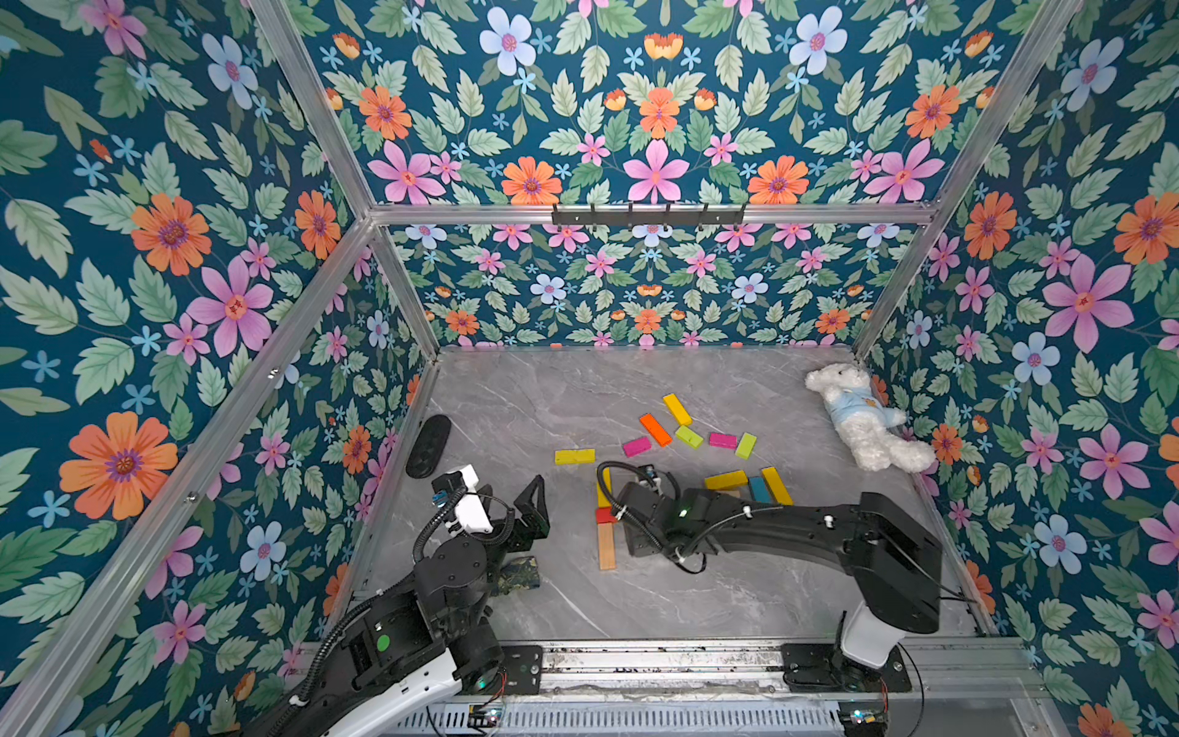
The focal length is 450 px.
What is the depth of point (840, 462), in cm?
100.5
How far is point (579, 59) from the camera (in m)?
0.74
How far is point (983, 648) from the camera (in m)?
0.79
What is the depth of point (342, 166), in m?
0.86
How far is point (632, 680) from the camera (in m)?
0.74
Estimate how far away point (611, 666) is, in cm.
76.7
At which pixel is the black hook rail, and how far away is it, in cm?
(669, 217), 93.5 cm
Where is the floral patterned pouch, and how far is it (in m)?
(527, 573), 0.834 m
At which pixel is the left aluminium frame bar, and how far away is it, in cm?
(123, 575), 47.7 cm
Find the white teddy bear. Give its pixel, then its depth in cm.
(852, 400), 99.2 cm
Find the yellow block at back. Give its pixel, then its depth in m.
(675, 406), 1.094 m
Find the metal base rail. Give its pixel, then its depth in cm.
(957, 668), 76.7 cm
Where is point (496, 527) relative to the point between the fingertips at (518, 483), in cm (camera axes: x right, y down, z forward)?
-0.5, 3.7, -10.1
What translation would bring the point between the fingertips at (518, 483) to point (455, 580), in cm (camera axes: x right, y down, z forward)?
-1.4, 5.6, -21.6
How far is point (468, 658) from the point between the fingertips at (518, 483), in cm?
25.3
